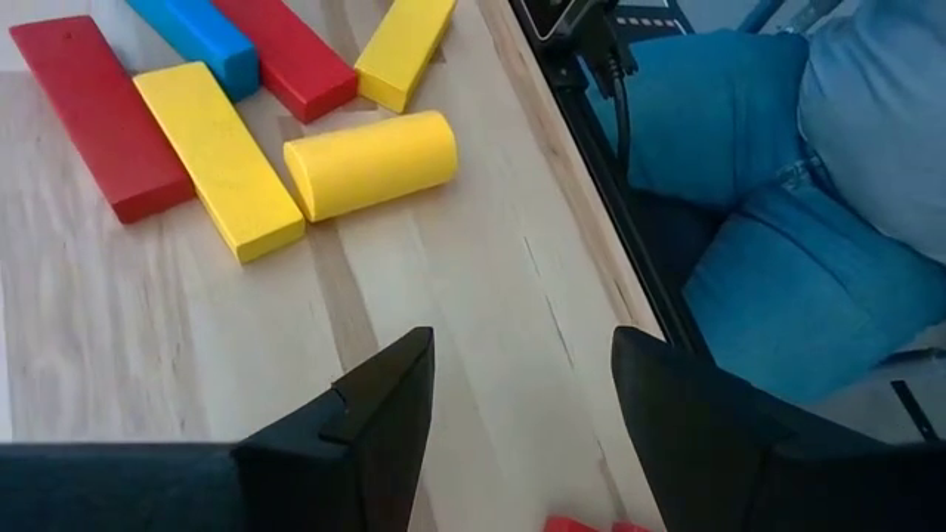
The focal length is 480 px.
Quick one: gripper-relative move to the blue block @ x=195, y=28, all three components? [cm]
left by 11.4 centimeters, up by 8.0 centimeters, forward by 9.7 centimeters
Quick one: gripper-relative move to the yellow bar @ x=405, y=39, all three components? [cm]
left by 4.3 centimeters, up by 8.1 centimeters, forward by 14.4 centimeters
Quick one: gripper-relative move to the yellow block @ x=241, y=191, all three components? [cm]
left by 9.1 centimeters, up by 2.5 centimeters, forward by 6.7 centimeters
Quick one: gripper-relative move to the red block @ x=113, y=127, all three components? [cm]
left by 13.2 centimeters, up by 4.6 centimeters, forward by 6.8 centimeters
